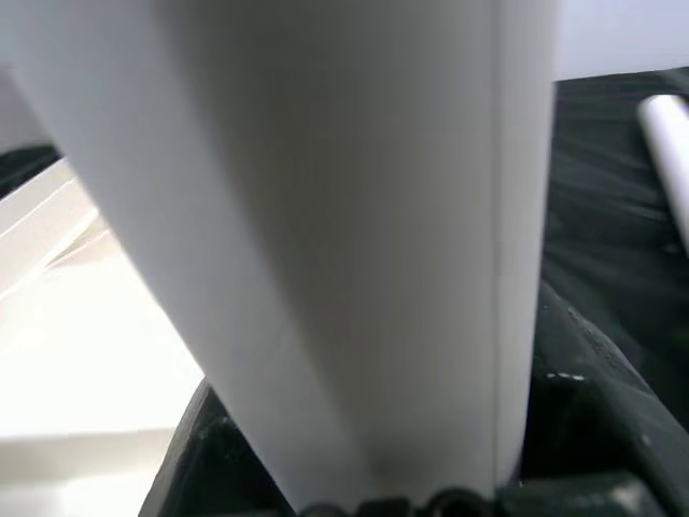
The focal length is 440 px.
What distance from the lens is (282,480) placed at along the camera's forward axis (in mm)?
64

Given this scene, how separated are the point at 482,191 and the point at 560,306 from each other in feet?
0.098

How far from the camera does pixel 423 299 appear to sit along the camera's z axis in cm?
5.6

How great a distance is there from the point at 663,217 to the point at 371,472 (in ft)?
1.271

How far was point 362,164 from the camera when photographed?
4.9cm

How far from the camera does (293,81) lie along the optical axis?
0.147 ft

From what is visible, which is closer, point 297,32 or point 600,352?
point 297,32

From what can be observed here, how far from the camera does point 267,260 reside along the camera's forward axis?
0.176 ft

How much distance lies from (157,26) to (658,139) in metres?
0.491

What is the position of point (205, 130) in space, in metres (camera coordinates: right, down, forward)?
(-0.015, -0.013, 0.048)

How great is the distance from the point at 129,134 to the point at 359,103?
0.026m

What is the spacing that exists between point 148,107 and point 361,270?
0.030 metres

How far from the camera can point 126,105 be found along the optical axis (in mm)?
48

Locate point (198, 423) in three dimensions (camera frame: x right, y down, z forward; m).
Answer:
(-0.022, 0.025, 0.064)

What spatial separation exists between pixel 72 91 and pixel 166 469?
0.050 metres

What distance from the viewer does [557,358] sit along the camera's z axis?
0.062 m

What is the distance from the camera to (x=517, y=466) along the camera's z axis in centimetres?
6.4

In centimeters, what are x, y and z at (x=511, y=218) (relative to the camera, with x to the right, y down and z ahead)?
(2.1, -0.4, 5.5)

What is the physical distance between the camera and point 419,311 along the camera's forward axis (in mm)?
57
